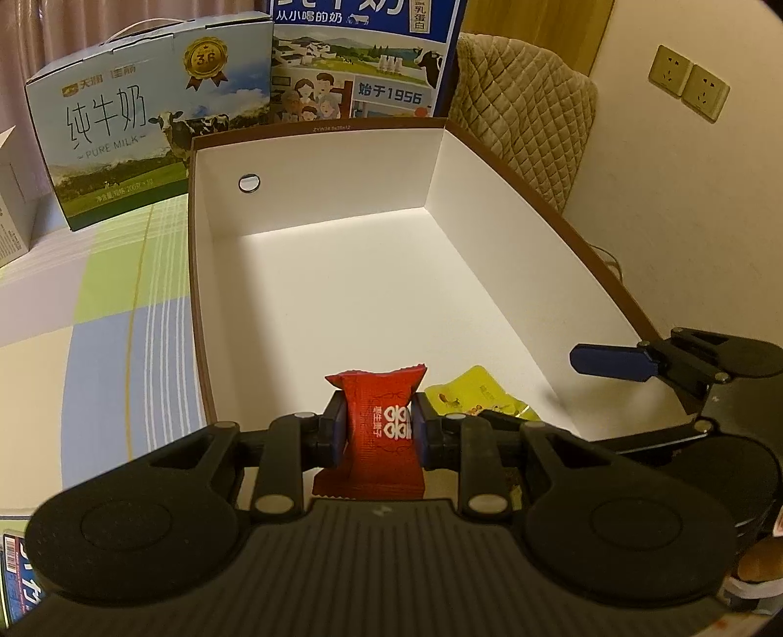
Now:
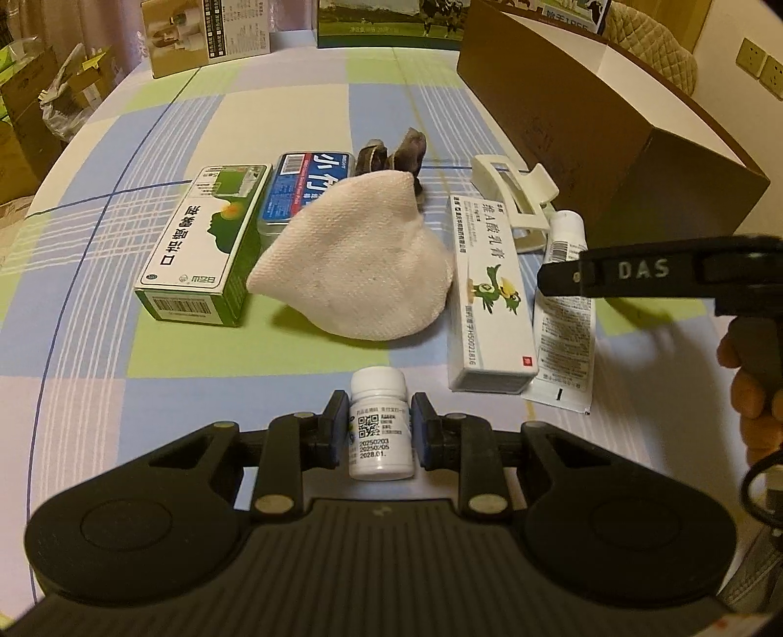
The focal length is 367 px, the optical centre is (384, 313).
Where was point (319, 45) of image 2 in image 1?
[72, 227]
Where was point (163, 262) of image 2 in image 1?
out of view
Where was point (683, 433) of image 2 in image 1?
out of view
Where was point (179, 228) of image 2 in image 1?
out of view
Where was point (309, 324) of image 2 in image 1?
out of view
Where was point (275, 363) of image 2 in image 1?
out of view
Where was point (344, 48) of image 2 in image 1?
[96, 226]
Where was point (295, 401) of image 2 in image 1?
out of view
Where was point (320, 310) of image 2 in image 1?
out of view
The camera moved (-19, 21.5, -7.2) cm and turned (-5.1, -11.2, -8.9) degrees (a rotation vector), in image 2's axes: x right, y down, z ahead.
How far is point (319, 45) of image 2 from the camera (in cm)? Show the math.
Same point in image 1: (72, 227)
Lens distortion: too large to triangulate
Depth ≈ 43.2 cm
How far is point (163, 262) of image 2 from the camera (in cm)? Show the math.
Same point in image 1: out of view, so can't triangulate
Depth ≈ 17.1 cm
